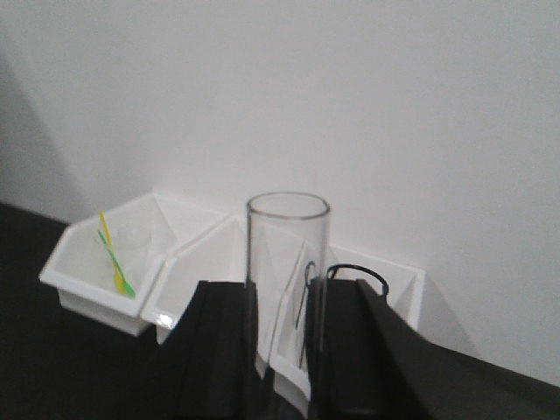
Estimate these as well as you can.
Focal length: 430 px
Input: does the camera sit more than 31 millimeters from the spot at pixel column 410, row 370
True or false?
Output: True
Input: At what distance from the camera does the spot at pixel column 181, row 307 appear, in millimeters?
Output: 581 millimeters
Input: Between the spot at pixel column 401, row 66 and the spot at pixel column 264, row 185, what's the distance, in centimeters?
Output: 26.3 centimeters
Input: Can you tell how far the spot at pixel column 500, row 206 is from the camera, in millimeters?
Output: 573 millimeters
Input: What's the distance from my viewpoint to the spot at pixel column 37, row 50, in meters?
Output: 0.771 meters
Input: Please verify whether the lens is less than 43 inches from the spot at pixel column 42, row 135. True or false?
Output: True
